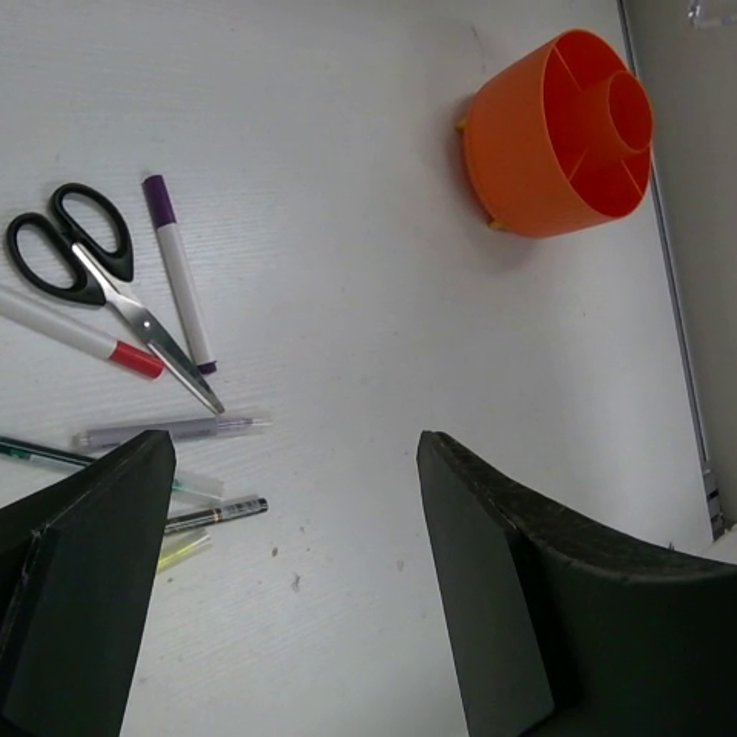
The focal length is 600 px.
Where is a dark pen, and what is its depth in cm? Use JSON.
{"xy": [215, 515], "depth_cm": 36.4}
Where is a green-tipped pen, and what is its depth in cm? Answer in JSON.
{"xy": [36, 450], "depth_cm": 31.1}
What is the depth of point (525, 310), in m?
0.547
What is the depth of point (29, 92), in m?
0.327
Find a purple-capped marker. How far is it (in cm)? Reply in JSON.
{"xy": [178, 281], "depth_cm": 36.1}
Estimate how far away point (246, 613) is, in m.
0.377
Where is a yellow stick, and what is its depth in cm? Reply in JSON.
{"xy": [186, 550], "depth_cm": 35.5}
